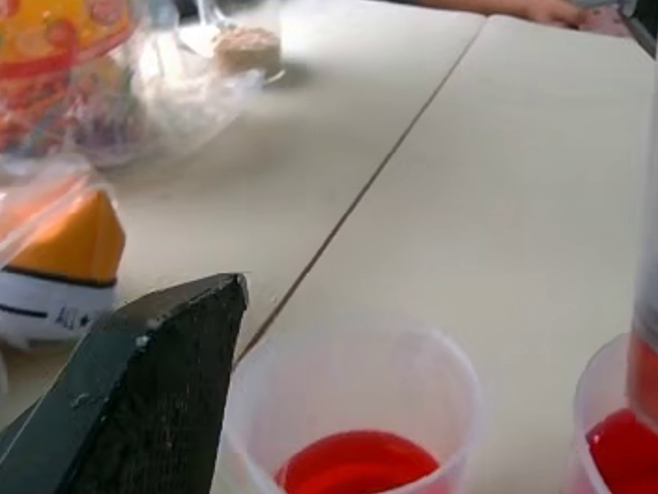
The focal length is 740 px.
Which one is deeper in the image, pixel <38, 180> or pixel <363, 21>?
pixel <363, 21>
Which one is deeper in the image, pixel <45, 277> or pixel <286, 272>?
pixel <286, 272>
Which one is deeper in the image, pixel <135, 438> or pixel <2, 19>?
pixel <2, 19>
Roughly how far is pixel <45, 277> from pixel <135, 438> in the actual scene?
0.271 metres
Pixel <122, 42> is less than 0.85 metres from camera, true?
yes
I'm wondering how far pixel <2, 19> is from pixel <363, 21>.
0.375 metres
